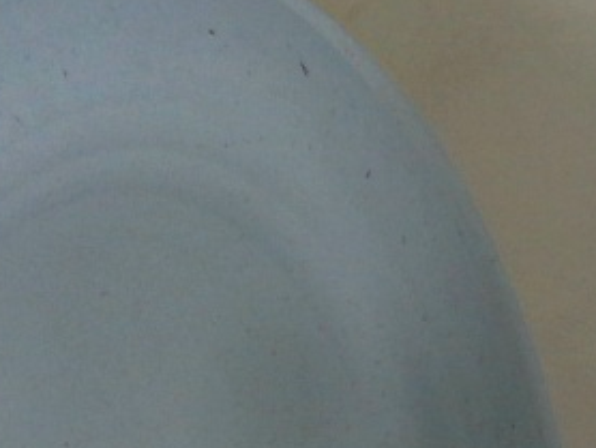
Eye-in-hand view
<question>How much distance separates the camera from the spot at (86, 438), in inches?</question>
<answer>6.5</answer>
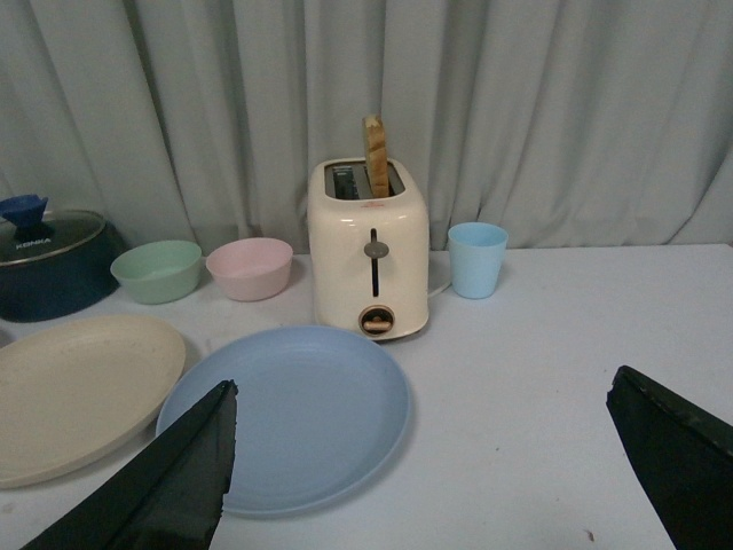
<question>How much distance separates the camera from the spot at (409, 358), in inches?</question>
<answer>20.0</answer>
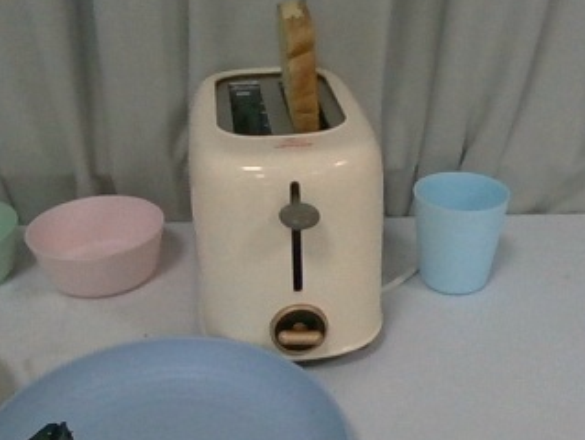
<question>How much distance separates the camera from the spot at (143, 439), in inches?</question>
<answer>17.7</answer>
